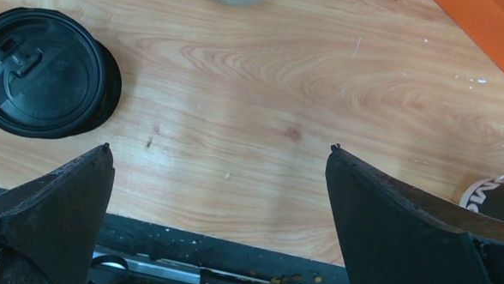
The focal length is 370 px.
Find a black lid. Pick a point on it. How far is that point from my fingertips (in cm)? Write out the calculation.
Where the fingertips would meet: at (219, 155), depth ≈ 14.9 cm
Black lid: at (40, 69), depth ≈ 27.3 cm
Ahead = object depth − fingertip depth = 27.3 − 14.9 = 12.4 cm
Right of the fingertips ≈ -13.3 cm
Down from the fingertips ≈ -4.8 cm
Straight-line distance = √(ahead² + right² + down²) = √(12.4² + (-13.3)² + (-4.8)²) = 18.8 cm
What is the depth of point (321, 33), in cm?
36.1
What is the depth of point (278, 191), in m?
0.360
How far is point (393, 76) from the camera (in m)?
0.364
